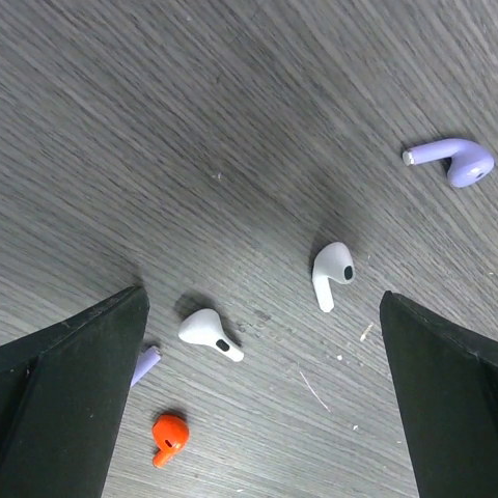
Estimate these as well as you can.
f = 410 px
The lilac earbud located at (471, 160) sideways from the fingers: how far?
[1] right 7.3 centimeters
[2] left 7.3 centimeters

1

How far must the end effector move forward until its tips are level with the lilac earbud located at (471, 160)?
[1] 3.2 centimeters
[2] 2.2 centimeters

1

